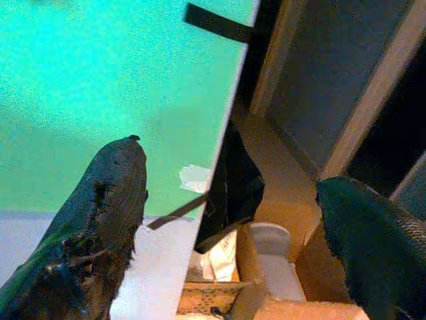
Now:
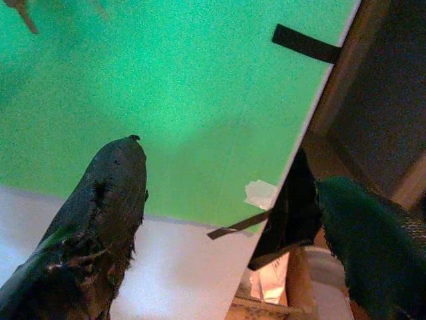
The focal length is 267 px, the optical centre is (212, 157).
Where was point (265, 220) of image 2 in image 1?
[204, 203]
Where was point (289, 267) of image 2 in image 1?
[238, 245]
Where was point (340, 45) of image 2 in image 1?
[251, 24]
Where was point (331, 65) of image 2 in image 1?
[246, 45]
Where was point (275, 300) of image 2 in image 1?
[228, 278]
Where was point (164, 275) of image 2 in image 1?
hidden
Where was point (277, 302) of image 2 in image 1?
[229, 279]
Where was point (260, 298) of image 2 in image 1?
[213, 278]
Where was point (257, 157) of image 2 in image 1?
[186, 142]
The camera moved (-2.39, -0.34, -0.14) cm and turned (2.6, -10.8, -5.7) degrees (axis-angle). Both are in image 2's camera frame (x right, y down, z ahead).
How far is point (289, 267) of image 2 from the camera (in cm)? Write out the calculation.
Match in image 1: (238, 245)
Lens distortion: small
Corrected for the turn = (238, 245) rotated by (-2.6, 10.8, 5.7) degrees = (281, 267)
Shift in x = 281 - 289 = -8 px, too small to triangulate
Depth by eye ≈ 79.4 cm
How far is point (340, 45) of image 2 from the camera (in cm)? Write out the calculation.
Match in image 1: (251, 24)
Lens distortion: small
Corrected for the turn = (251, 24) rotated by (-2.6, 10.8, 5.7) degrees = (316, 40)
Shift in x = 316 - 340 = -24 px
Pixels from centre = 316 - 212 = 104 px
Depth = (focal length * move right - pixels from centre * move ahead) / shift = (267 * (-2.39) - 104 * (-0.14)) / (-24) = (-638.13 - (-14.56)) / (-24) = -623.57 / (-24) = 26.0 cm
